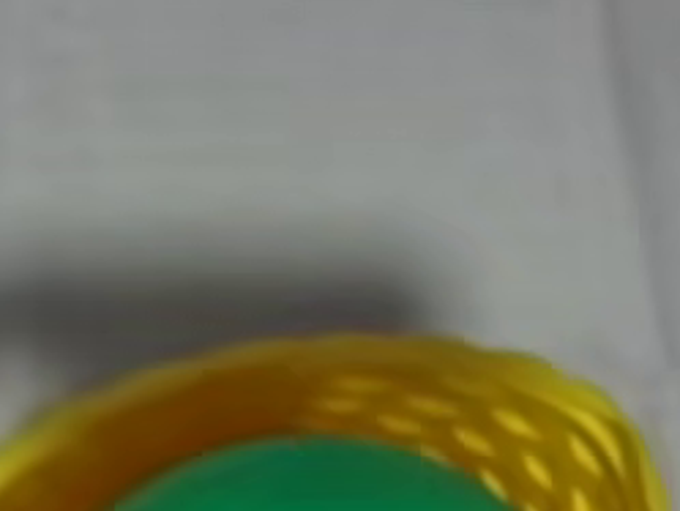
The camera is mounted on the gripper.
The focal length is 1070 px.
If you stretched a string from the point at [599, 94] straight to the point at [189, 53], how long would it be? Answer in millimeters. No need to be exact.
153
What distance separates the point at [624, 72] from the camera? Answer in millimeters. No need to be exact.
400
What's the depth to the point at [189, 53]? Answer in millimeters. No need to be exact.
367
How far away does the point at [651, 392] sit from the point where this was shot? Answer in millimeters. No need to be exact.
365
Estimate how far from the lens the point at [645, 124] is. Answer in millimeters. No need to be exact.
395
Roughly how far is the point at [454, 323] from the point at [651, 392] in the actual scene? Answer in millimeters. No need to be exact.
76
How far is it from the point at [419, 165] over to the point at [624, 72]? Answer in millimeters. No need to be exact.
96
